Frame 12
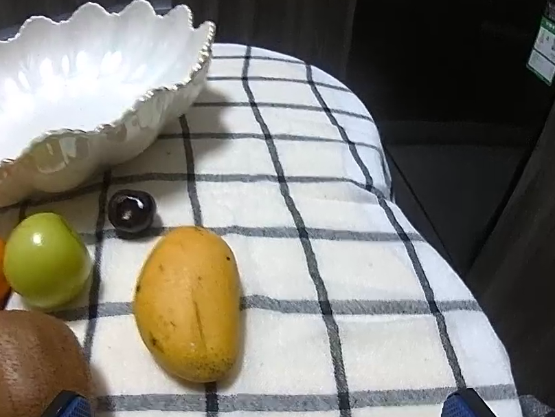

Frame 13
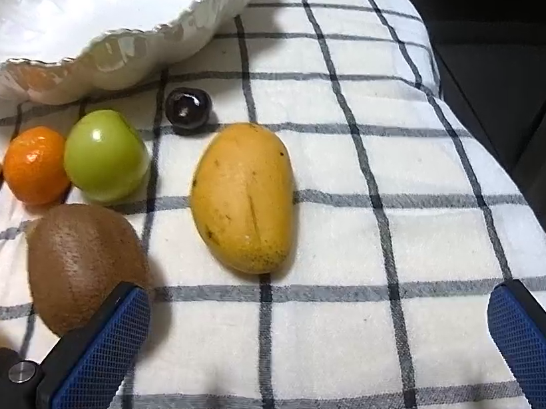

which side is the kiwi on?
left
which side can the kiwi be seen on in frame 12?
left
